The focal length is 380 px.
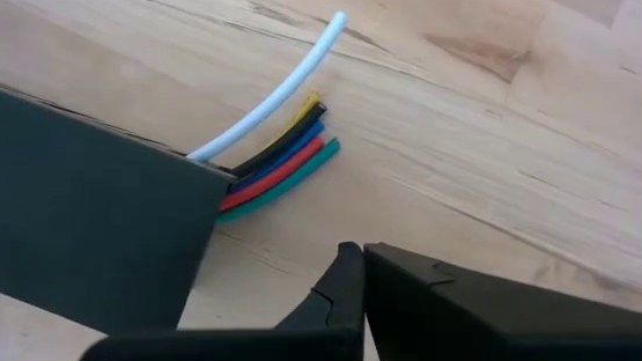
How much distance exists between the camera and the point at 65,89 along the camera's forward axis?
15.3 centimetres

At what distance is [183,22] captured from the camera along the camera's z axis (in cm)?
15.0

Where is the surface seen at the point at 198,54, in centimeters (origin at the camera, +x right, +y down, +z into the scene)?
(-4.8, -4.9, 15.0)

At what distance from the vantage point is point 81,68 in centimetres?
15.3

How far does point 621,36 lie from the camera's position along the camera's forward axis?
13.8 centimetres

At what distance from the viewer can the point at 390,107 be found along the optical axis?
0.143 metres

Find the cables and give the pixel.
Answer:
(286,168)

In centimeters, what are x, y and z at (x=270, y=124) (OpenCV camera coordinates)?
(-2.0, -2.2, 14.7)

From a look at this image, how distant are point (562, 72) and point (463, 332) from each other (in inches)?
5.19

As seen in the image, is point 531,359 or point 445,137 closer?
point 531,359

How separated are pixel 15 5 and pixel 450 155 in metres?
0.184

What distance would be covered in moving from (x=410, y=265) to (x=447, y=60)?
0.093 m

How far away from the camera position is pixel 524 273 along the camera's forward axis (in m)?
0.138

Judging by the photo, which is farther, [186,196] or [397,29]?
[397,29]

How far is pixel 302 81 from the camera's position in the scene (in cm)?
14.1

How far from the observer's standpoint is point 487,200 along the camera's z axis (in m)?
0.140

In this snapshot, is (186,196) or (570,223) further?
(570,223)

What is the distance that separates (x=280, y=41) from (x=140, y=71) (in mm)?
57
